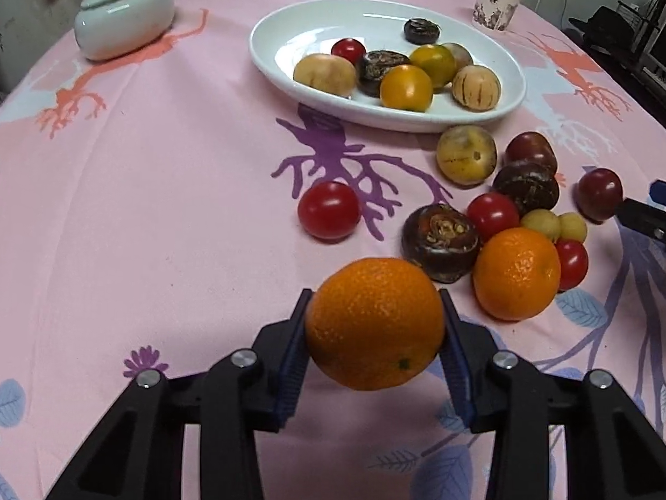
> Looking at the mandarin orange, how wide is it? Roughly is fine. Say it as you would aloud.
four centimetres
